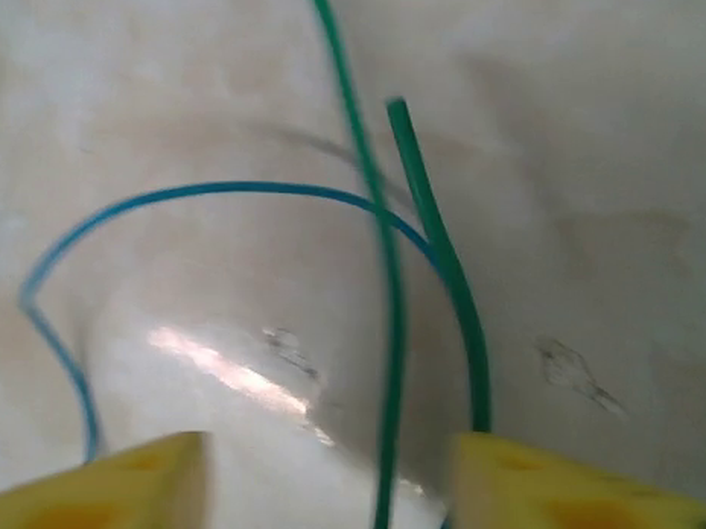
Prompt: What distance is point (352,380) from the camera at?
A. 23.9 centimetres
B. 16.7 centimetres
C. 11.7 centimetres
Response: C

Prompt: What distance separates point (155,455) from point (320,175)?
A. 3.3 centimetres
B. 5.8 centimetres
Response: B

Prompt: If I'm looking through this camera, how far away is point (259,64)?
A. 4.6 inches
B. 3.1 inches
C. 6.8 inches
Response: A

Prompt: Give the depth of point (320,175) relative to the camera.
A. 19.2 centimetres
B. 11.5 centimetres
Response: B

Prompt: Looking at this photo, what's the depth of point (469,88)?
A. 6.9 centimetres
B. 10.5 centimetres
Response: B

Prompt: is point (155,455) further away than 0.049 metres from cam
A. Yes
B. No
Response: A

